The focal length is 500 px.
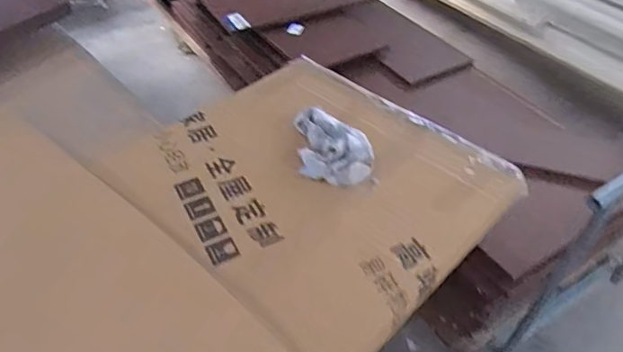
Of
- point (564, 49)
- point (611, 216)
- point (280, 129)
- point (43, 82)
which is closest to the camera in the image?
point (280, 129)

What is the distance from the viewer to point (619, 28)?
183.5 cm

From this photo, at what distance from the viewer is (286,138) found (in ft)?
2.974

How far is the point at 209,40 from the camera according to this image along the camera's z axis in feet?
5.963

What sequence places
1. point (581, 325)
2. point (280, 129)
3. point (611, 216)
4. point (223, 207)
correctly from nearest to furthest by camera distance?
point (223, 207), point (280, 129), point (611, 216), point (581, 325)

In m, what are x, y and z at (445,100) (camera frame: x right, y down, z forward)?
(0.401, -0.226, 1.523)

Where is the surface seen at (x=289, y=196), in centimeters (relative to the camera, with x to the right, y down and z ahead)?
(-3.7, 3.4, 82.2)

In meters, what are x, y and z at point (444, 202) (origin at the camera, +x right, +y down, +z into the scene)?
(0.214, 0.042, 0.822)

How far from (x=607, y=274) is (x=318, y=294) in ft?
3.466

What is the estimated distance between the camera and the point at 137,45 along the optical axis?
89.51 inches

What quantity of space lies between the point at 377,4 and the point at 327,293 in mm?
1239

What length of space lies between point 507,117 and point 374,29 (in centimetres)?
50.9

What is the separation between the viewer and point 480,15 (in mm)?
2418

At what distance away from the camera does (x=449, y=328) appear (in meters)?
1.213

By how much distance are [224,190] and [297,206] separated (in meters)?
0.124

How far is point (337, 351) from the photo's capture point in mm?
637

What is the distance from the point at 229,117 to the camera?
3.117 feet

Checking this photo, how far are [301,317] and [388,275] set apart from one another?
0.139 metres

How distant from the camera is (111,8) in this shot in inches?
99.85

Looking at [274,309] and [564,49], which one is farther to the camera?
[564,49]

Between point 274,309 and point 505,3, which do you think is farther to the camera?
point 505,3

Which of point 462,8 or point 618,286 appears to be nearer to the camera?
point 618,286

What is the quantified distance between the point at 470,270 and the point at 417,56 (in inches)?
29.05
